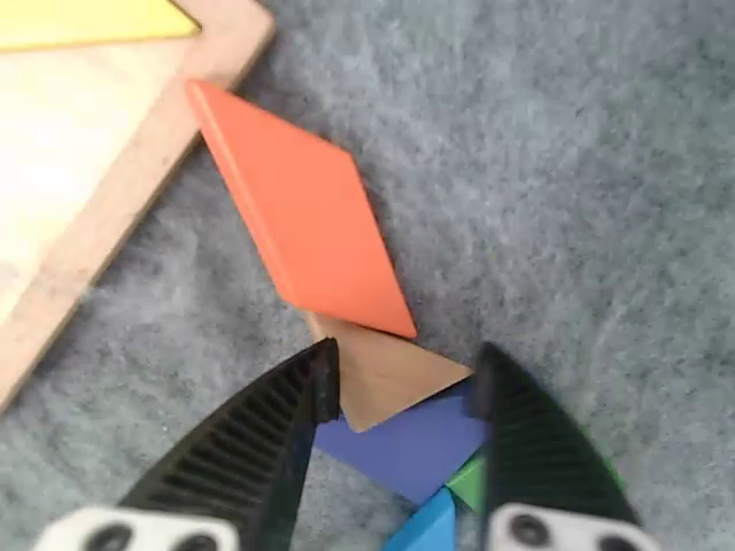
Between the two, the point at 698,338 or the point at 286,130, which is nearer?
the point at 286,130

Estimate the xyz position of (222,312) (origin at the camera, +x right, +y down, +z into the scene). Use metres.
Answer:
(-0.035, 0.011, 0.130)

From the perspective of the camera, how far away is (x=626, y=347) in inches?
5.56

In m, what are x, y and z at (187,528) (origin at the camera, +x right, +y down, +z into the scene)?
(-0.024, 0.036, 0.072)

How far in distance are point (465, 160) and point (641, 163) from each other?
0.04m

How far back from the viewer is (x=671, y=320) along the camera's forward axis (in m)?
0.14

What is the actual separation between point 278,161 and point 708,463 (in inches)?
6.04

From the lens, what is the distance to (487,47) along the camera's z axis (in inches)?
4.46

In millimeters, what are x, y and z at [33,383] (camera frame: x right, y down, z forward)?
(-84, 29, 134)

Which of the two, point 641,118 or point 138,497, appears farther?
point 641,118

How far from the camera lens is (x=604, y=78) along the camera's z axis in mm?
117

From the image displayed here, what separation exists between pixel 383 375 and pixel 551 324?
0.05m

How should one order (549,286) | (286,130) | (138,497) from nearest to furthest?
(138,497) < (286,130) < (549,286)

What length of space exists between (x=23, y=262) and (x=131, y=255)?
0.078 ft

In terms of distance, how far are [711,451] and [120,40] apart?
0.615 feet

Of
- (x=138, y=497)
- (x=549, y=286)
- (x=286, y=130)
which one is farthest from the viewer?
(x=549, y=286)

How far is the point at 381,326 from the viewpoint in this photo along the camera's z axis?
0.12 meters

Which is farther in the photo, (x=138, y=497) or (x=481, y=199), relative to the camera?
(x=481, y=199)

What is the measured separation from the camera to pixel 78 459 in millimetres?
142

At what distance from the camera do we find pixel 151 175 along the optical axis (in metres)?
0.11

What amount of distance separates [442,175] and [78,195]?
8.2 cm

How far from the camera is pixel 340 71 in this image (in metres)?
0.11

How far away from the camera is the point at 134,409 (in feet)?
0.45
